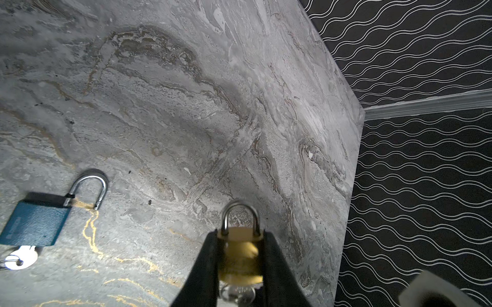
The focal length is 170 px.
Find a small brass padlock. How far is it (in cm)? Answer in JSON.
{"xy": [239, 264], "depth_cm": 7.1}
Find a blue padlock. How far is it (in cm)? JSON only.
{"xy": [43, 228], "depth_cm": 16.4}
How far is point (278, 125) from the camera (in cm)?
38.4
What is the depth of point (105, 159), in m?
0.202
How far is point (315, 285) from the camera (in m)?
0.460
